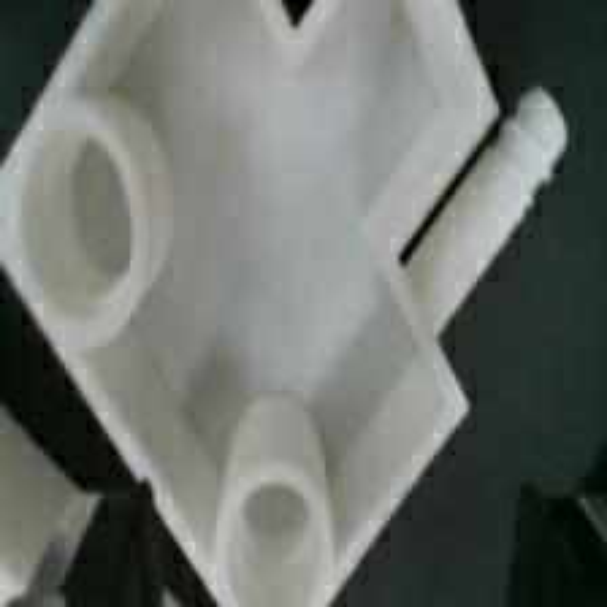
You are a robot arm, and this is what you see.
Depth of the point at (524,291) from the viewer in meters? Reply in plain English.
About 0.140m.
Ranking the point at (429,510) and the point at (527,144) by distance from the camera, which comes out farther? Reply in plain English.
The point at (429,510) is deeper.
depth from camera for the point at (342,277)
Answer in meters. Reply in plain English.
Maybe 0.132m.
